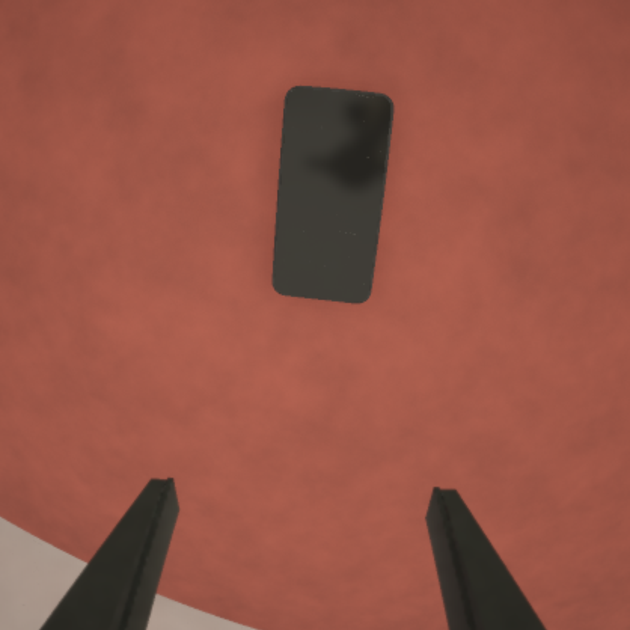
* **required lateral move for the phone:** right
* **TCP centering move for pixel (95,154) (millimetres; count right and down as positive):** [-162, -41]
* **pixel (127,415) lateral displacement relative to the gripper (millimetres; positive means right):** -170
